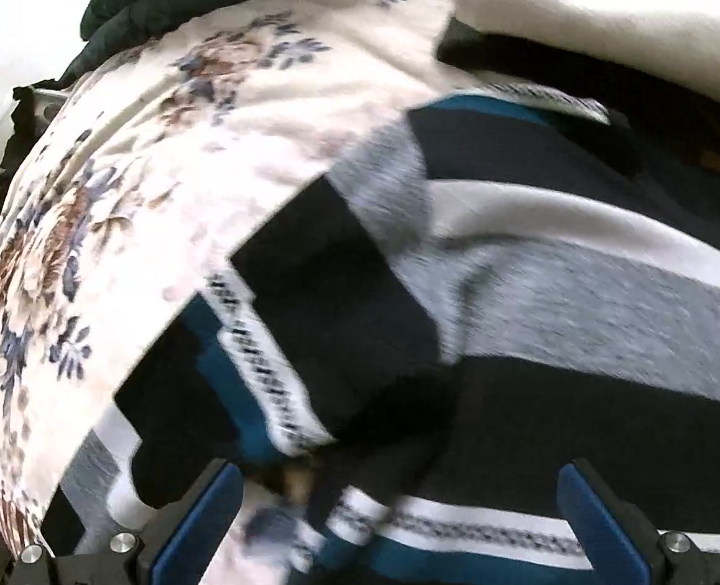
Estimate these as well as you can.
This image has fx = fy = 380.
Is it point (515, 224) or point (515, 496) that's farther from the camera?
point (515, 224)
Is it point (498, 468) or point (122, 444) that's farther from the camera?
point (122, 444)
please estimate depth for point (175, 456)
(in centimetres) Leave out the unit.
18.6
